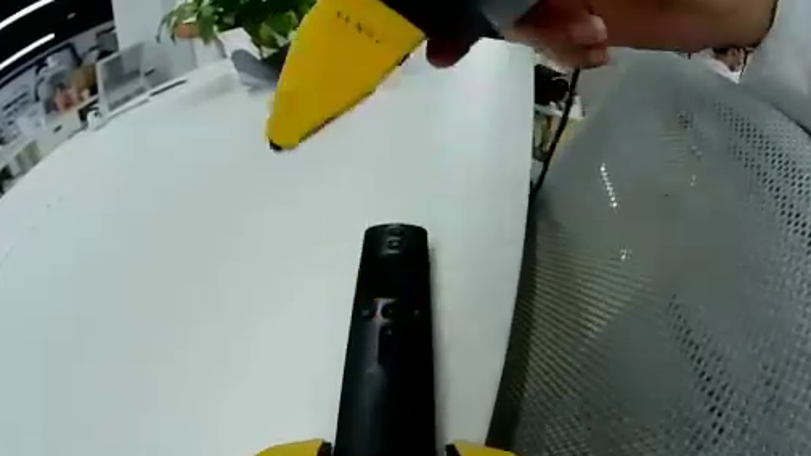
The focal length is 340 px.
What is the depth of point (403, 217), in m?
0.229
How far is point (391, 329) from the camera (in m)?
0.138
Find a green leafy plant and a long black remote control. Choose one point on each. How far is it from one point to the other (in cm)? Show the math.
Green leafy plant: at (264, 0), depth ≈ 44.9 cm
Long black remote control: at (384, 450), depth ≈ 10.5 cm
Difference in the image plane ≈ 62.1 cm
Depth difference = 44.9 − 10.5 = 34.4 cm
Straight-line distance = √(difference in the image plane² + depth difference²) = √(62.1² + 34.4²) = 71.0 cm
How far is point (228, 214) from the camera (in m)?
0.238
